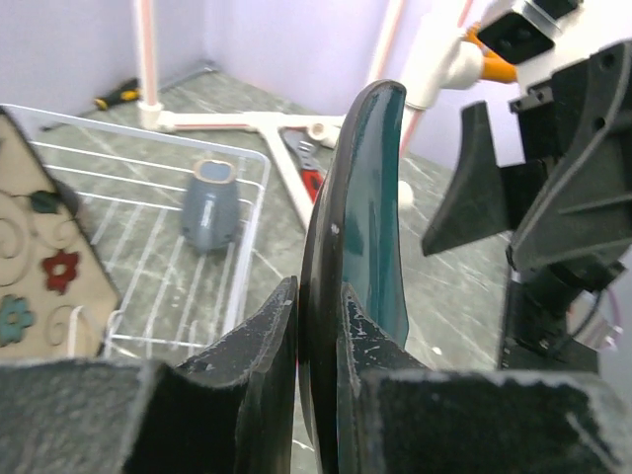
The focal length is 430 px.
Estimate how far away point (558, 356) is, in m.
0.535
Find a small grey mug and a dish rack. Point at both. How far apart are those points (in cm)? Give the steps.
Small grey mug: at (211, 197), depth ≈ 45.4 cm
Dish rack: at (124, 167), depth ≈ 60.6 cm
Gap across the image ≈ 17.9 cm
Depth gap = 60.6 - 45.4 = 15.2 cm
Distance = sqrt(gap across the image^2 + depth gap^2) = sqrt(17.9^2 + 15.2^2) = 23.5 cm
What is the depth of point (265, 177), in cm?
66.7
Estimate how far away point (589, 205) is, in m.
0.213
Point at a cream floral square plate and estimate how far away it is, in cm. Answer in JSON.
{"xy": [14, 278], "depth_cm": 29.6}
